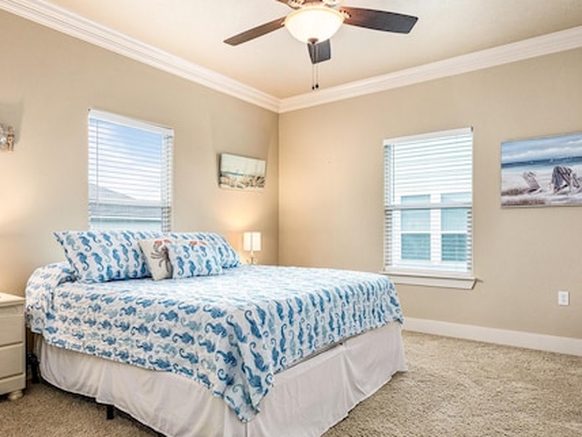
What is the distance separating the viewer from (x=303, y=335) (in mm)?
2301

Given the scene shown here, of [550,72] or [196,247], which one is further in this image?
[550,72]

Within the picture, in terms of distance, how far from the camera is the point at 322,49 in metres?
3.03

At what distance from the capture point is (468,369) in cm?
348

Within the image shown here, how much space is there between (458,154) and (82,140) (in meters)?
3.60

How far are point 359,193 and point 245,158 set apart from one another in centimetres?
141

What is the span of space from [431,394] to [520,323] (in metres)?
1.73

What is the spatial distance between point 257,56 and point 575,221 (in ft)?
10.6

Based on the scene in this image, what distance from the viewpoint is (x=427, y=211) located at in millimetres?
4781

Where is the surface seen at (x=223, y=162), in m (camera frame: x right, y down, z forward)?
(-0.77, -0.63, 4.90)

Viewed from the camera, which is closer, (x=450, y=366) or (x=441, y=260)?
(x=450, y=366)

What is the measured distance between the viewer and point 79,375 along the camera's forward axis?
2.61 m

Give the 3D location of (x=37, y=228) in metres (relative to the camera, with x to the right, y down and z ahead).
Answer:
(-1.96, 0.07, 3.21)

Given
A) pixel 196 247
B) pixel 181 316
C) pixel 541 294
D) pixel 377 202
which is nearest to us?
pixel 181 316

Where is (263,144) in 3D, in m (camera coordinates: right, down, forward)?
(-0.37, -0.93, 5.56)

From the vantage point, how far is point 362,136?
16.9 feet

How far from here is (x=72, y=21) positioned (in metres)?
3.42

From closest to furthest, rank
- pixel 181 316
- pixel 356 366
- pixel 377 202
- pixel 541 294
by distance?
pixel 181 316, pixel 356 366, pixel 541 294, pixel 377 202

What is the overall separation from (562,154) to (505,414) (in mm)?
2421

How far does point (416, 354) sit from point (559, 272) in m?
1.46

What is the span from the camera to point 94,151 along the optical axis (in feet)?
12.0

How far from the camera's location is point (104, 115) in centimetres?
370

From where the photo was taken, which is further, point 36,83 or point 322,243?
point 322,243
